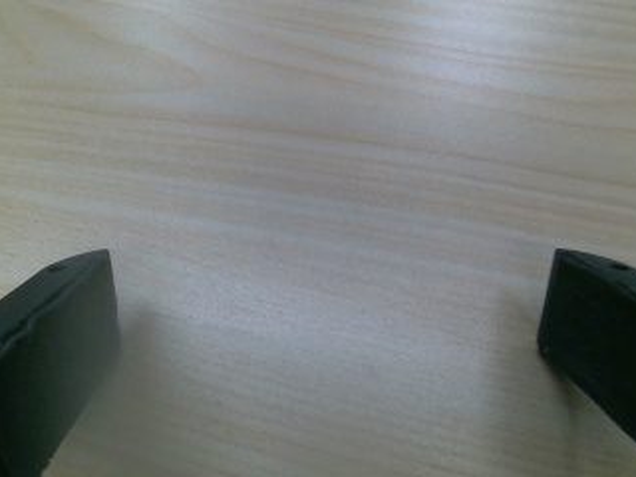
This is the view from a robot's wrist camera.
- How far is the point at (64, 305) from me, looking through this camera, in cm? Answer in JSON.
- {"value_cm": 6.6}
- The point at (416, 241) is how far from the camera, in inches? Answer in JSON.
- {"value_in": 4.4}
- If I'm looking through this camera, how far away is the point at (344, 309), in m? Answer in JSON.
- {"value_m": 0.103}
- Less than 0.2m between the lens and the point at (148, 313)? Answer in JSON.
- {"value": true}
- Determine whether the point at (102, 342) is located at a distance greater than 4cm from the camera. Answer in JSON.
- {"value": true}
